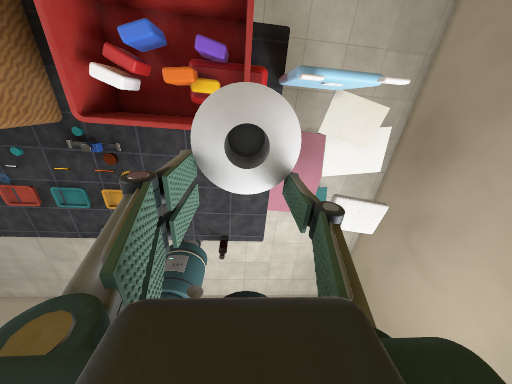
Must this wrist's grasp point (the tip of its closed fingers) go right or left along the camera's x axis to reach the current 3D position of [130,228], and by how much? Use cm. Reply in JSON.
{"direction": "left", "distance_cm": 3.3}

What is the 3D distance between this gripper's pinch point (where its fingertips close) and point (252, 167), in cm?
2.4

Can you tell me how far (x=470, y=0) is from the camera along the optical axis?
1.132 m

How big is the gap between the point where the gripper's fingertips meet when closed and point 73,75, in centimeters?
69.4

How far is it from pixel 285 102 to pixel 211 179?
0.095 meters

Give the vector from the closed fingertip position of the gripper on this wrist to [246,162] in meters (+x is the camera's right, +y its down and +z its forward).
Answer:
(0.004, -0.028, 0.013)

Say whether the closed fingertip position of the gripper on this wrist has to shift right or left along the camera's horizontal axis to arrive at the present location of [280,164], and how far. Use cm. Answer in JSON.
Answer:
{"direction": "right", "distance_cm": 3.7}

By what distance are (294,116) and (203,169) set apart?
95 mm

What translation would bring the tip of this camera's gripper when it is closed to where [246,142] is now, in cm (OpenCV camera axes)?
(0.4, -5.1, 2.4)

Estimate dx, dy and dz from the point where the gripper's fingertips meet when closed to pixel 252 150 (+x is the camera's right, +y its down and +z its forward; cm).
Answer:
(1.0, -4.4, 2.8)

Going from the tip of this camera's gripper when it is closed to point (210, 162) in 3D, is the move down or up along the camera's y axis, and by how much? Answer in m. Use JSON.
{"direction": "up", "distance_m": 0.024}

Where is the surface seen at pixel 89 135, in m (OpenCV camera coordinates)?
(-0.699, -0.237, 0.771)

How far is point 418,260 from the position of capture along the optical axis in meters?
1.383

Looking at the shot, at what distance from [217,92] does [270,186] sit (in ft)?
0.311

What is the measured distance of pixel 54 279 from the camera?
2.087m

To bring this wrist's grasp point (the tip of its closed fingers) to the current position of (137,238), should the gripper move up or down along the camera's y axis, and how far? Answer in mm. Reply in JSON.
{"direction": "down", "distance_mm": 21}

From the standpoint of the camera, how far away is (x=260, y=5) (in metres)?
1.157

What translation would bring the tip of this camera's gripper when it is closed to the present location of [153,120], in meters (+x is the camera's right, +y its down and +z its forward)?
(-0.312, -0.225, 0.408)

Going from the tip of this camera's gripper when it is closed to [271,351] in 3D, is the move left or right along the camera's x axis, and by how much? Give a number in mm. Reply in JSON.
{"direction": "right", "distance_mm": 16}

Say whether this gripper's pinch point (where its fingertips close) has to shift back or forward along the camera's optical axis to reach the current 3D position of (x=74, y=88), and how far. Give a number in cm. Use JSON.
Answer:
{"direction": "forward", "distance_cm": 35.1}
